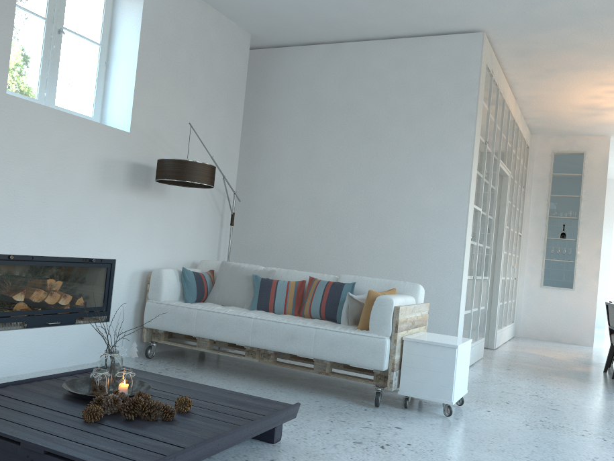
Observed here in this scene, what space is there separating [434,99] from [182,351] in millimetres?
3349

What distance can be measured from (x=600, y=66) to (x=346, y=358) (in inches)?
172

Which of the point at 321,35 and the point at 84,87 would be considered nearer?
the point at 84,87

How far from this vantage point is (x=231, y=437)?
2542mm

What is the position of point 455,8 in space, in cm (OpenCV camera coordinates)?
(129, -192, 517)

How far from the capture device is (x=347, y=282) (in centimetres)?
487

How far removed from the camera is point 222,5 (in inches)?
220

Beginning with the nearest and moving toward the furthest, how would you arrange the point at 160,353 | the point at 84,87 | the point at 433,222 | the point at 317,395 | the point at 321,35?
the point at 317,395 → the point at 84,87 → the point at 160,353 → the point at 433,222 → the point at 321,35

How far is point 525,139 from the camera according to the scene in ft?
29.1

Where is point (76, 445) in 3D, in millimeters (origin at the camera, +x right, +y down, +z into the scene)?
(-870, 811, 2232)

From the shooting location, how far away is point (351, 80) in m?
6.11

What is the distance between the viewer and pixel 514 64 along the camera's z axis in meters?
6.41

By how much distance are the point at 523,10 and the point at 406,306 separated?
2.81 metres

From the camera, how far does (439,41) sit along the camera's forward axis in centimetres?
574

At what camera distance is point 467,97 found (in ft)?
18.3

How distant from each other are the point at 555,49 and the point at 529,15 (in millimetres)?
883

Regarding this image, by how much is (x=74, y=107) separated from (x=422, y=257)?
3.31m

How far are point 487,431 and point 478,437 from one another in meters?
0.17

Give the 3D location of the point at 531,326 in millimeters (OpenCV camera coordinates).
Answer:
(3566, 1518, 9447)

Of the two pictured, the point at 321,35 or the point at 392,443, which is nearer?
the point at 392,443

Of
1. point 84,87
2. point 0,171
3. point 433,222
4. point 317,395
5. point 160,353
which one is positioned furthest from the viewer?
point 433,222

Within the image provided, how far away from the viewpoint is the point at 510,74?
6747mm

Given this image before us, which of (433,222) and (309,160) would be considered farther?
(309,160)
